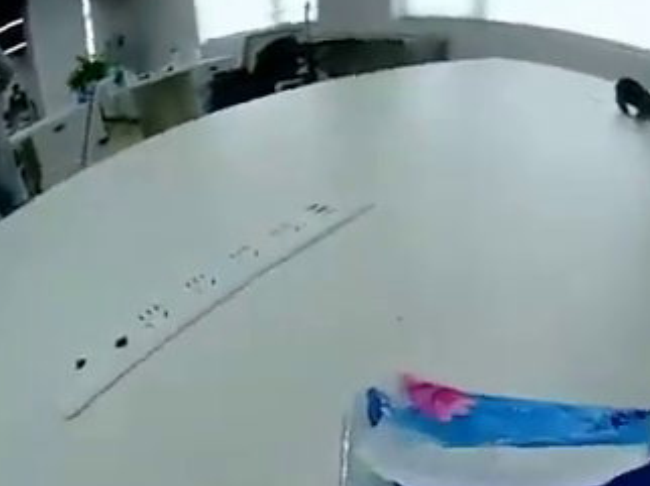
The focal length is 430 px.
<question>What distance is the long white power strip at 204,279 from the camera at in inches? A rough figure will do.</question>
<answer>12 inches</answer>
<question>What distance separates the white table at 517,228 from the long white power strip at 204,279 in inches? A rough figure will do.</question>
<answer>10 inches</answer>
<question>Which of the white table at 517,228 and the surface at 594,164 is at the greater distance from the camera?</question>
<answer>the surface at 594,164</answer>
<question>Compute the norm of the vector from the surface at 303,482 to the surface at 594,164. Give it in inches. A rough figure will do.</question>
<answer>20 inches</answer>
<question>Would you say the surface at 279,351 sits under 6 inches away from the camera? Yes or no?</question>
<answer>no</answer>
